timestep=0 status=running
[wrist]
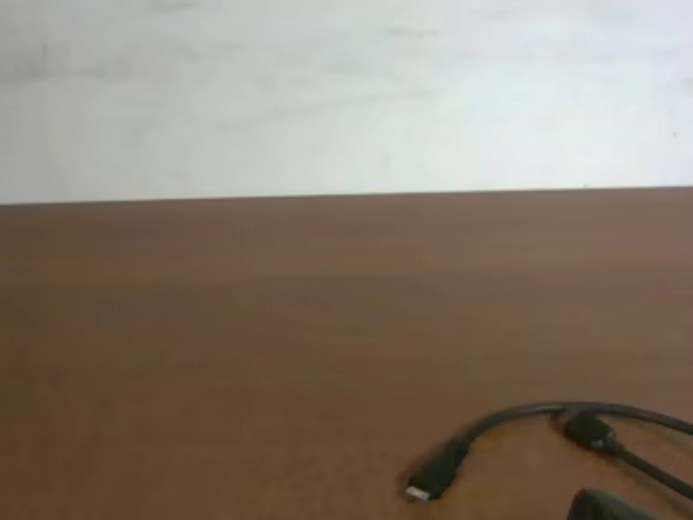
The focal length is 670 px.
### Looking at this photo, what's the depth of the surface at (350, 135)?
Around 612 mm.

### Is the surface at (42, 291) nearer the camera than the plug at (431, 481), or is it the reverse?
The plug at (431, 481), it seems.

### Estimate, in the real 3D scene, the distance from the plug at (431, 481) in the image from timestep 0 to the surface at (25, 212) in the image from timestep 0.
Best guess: 436 mm.

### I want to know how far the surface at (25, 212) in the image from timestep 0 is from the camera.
It's about 572 mm away.

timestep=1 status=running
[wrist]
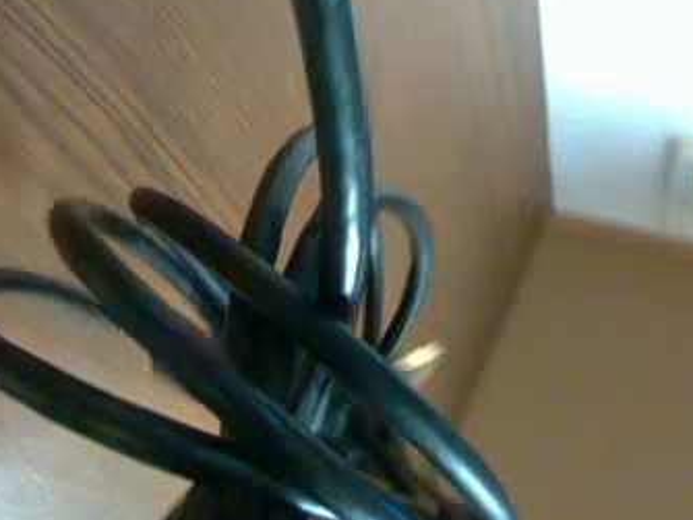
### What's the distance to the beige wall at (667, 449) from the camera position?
Close to 864 mm.

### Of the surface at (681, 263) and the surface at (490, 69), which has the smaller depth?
The surface at (490, 69) is the nearer one.

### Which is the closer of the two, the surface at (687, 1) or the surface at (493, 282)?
The surface at (687, 1) is closer to the camera.

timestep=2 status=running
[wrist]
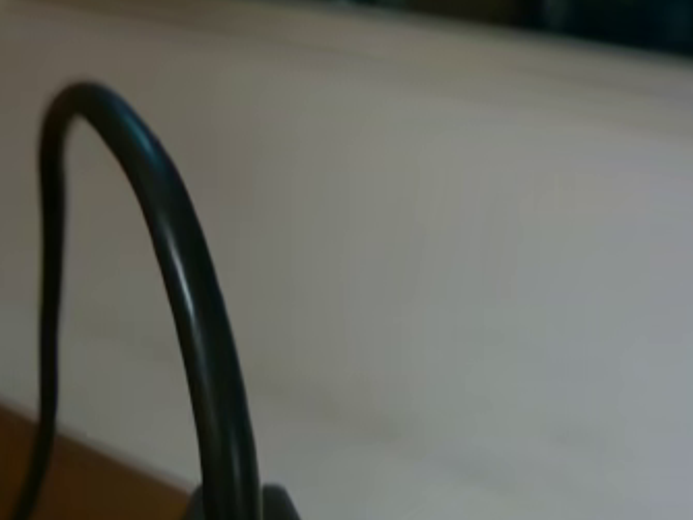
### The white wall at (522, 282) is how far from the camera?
Somewhere near 420 mm.

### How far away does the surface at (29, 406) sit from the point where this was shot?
The surface at (29, 406) sits about 589 mm away.

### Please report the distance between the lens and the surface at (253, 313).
485 mm from the camera.

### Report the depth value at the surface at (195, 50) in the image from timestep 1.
Approximately 277 mm.

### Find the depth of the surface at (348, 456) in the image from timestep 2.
The surface at (348, 456) in the image from timestep 2 sits about 496 mm away.

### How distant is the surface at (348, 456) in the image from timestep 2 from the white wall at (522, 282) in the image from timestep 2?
About 183 mm apart.

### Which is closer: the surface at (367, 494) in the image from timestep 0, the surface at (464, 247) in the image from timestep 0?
The surface at (367, 494) in the image from timestep 0 is the nearer one.

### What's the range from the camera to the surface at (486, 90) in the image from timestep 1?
Roughly 620 mm from the viewpoint.

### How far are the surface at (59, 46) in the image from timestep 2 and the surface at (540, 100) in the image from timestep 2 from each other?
Just about 330 mm.

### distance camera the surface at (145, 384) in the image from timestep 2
It's about 536 mm away.

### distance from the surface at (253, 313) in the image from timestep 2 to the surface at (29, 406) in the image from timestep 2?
Roughly 267 mm in a straight line.

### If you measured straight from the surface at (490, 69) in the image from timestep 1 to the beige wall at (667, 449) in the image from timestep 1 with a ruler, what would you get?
536 mm or so.

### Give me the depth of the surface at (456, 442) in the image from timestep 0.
About 354 mm from the camera.

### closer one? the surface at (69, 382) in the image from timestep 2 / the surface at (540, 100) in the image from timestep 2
The surface at (540, 100) in the image from timestep 2, I think.

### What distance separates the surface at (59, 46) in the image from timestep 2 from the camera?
Roughly 468 mm from the viewpoint.

